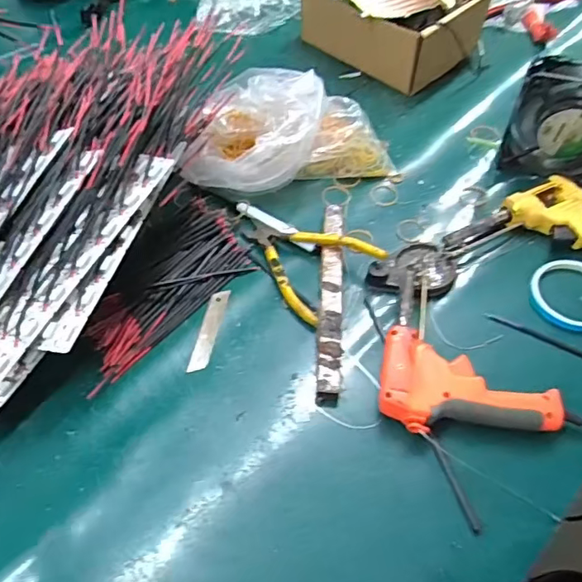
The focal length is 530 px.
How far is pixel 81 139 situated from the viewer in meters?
0.509

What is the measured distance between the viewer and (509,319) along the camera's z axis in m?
0.517

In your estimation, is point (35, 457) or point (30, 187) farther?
point (30, 187)

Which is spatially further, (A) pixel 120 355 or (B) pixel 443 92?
(B) pixel 443 92

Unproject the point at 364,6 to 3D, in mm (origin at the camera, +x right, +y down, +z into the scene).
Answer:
(97, -373, 736)

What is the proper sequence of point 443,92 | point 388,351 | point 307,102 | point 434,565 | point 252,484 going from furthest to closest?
point 443,92, point 307,102, point 388,351, point 252,484, point 434,565

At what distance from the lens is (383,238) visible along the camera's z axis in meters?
0.584

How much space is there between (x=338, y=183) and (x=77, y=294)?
0.334 m

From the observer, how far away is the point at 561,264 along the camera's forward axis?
557mm

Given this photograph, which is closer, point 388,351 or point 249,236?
point 388,351

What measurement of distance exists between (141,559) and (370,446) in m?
0.206

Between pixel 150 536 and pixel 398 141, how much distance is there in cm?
53.0

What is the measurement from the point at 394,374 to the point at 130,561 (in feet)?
0.862

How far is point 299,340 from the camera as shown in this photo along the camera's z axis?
1.652ft

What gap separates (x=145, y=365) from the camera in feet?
1.614

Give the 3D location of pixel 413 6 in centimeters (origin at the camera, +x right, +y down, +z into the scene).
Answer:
(16.2, -37.4, 73.9)

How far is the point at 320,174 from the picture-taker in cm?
64.6

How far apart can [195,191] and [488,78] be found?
1.406 ft

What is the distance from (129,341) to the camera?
0.502 meters

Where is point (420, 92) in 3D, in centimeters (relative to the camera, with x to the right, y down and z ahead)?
(17.3, -26.4, 73.9)

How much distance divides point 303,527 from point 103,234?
29.5 cm

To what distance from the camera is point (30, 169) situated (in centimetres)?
49.3

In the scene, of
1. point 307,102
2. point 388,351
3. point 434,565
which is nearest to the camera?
point 434,565
